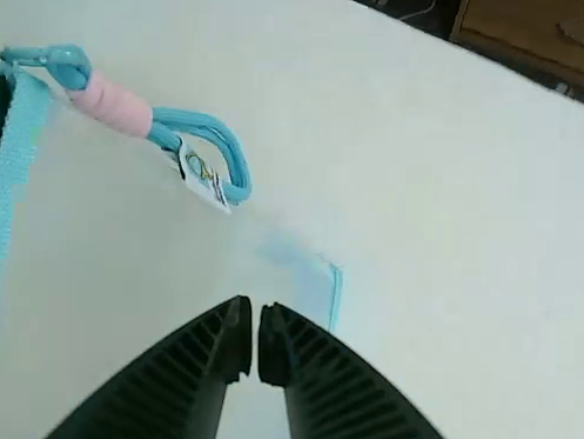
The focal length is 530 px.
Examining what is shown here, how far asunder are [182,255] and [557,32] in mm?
1007

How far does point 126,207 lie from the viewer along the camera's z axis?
35.8 centimetres

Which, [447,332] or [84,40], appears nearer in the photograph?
[447,332]

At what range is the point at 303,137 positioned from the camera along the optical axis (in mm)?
377

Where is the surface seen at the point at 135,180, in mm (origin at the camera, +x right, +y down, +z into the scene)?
(-108, -27, 367)

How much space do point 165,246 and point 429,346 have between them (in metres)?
0.18

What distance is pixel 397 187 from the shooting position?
358 mm

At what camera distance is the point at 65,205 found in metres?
0.36

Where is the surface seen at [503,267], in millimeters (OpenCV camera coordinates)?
(131, 30, 331)

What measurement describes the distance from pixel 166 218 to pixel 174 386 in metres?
0.26

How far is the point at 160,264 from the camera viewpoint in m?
0.34

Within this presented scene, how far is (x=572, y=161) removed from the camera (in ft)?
1.18

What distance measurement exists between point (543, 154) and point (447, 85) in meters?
0.08

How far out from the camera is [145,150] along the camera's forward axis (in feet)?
1.24

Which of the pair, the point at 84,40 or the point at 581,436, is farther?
the point at 84,40

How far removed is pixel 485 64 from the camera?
0.40m

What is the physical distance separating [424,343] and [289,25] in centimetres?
26.2

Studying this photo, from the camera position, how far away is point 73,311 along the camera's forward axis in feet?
1.08

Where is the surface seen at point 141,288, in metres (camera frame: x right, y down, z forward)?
(-0.095, 0.044, 0.333)

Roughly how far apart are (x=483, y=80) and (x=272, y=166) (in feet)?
0.55
